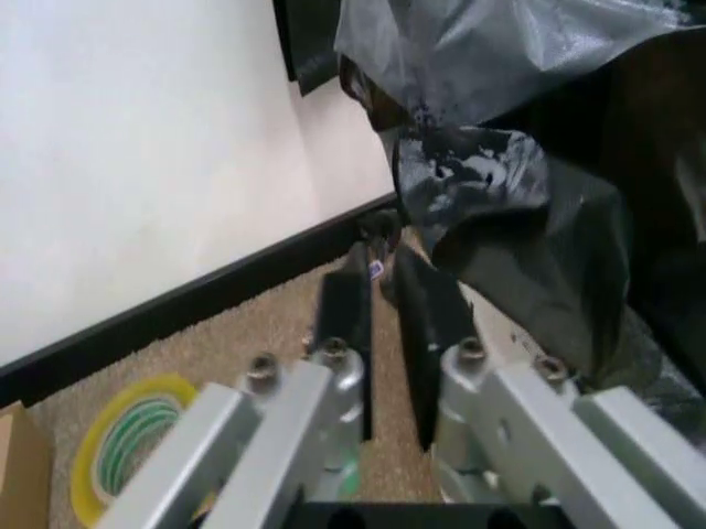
Query: I need the actual distance from the spot at x=32, y=251 to the spot at x=306, y=397, not the on-screen one. I need it in m. Answer in JSON.
Result: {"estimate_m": 0.414}
Query: Pick the nearer of the spot at x=244, y=29 and the spot at x=306, y=397. Answer in JSON.
Result: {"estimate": "spot at x=306, y=397"}
Query: Does the spot at x=50, y=395 or the spot at x=53, y=205 sit farther from the camera? Answer in JSON.
Result: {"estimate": "spot at x=50, y=395"}
Query: Find out if the spot at x=57, y=200 is farther than 0.8 metres from the camera
Answer in JSON.
Result: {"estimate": false}
Query: Between the spot at x=53, y=205 and the spot at x=244, y=29, how far is it in m? Answer in JSON.
Result: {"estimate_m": 0.224}
Query: Estimate how far from the lens the spot at x=32, y=251 is. I need it in m. Answer in JSON.
Result: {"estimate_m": 0.350}
Query: Please report the distance between the lens and the spot at x=266, y=45. I need it in m. Answer in JSON.
Result: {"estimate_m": 0.368}
